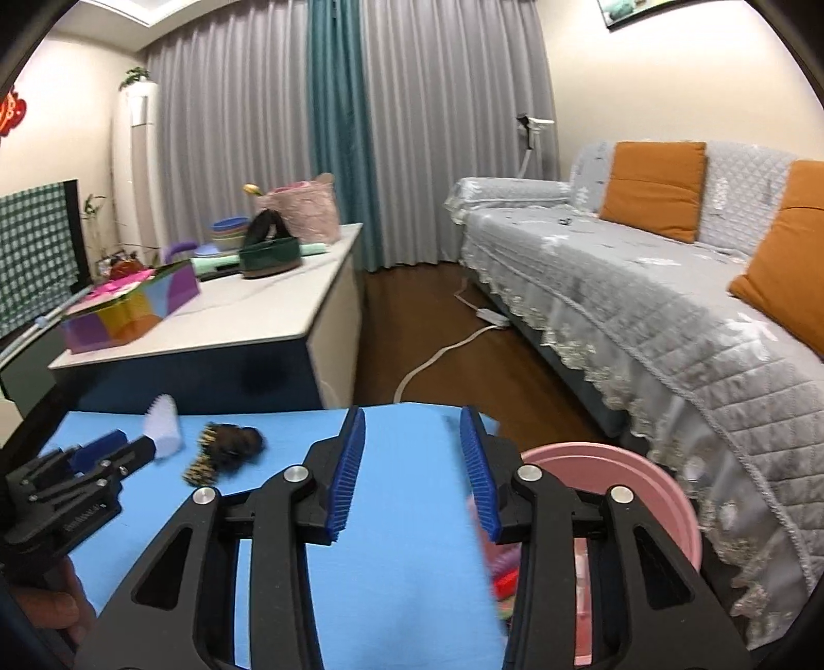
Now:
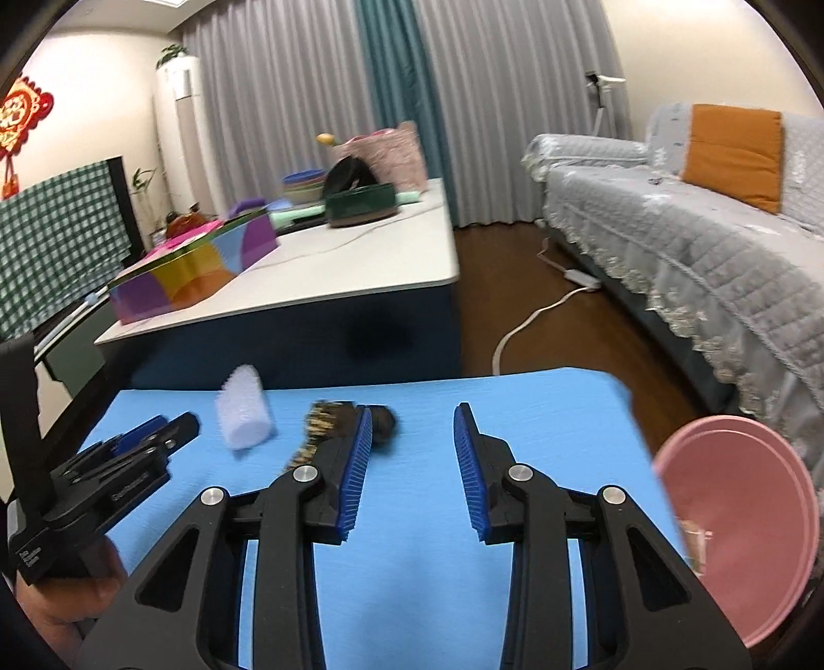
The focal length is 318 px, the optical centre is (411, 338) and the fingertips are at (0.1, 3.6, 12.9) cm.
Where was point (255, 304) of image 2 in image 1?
[174, 347]
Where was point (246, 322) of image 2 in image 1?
[167, 361]
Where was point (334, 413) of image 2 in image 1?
[217, 431]
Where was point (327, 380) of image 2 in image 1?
[224, 409]
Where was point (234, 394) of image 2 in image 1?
[156, 416]
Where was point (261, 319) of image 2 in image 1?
[177, 359]
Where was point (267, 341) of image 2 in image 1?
[181, 377]
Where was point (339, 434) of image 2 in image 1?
[218, 446]
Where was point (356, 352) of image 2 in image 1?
[247, 388]
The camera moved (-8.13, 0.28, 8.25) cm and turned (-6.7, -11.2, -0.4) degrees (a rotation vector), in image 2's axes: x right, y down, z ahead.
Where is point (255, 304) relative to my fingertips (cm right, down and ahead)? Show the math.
Match in image 1: (174, 347)
Lens distortion: too large to triangulate
Estimated depth ~ 27.5 cm
Right of the camera ~ -14.9 cm
Down from the camera ~ -3.2 cm
From the fingertips = (right, down, depth) - fingertips = (-14.9, -3.2, 27.5) - (0.1, 3.6, 12.9) = (-15.0, -6.8, 14.6) cm
Between the fingers? no
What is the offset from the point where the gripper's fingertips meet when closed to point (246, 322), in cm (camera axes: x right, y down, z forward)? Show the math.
Match in image 1: (167, 361)
Lens distortion: too large to triangulate
Estimated depth ~ 27.8 cm
Right of the camera ~ -16.0 cm
Down from the camera ~ -1.6 cm
From the fingertips = (right, down, depth) - fingertips = (-16.0, -1.6, 27.8) - (0.1, 3.6, 12.9) = (-16.1, -5.2, 14.9) cm
Between the fingers? no
